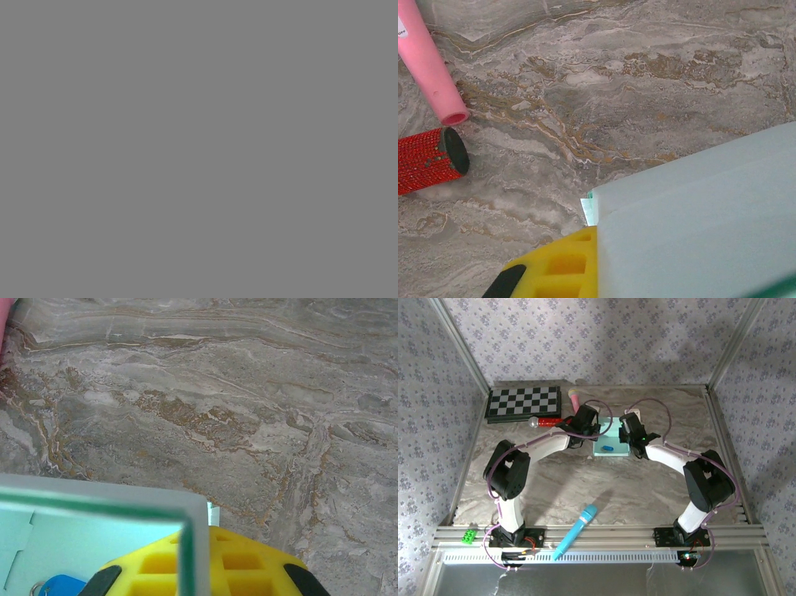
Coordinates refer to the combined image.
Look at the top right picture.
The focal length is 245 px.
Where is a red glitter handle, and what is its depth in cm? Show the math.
Pixel: (426, 163)
Endpoints: (420, 133), (435, 184)
Size in pixels = √((435 - 420)² + (184 - 133)²) = 53 px
True size ≈ 3.7 cm
Depth = focal length × true size / size in pixels = 245 × 3.7 / 53 = 17.1 cm
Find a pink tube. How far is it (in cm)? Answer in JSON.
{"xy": [432, 68], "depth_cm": 19.2}
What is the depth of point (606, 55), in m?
0.234
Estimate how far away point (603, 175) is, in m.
0.200
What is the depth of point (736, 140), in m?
0.215
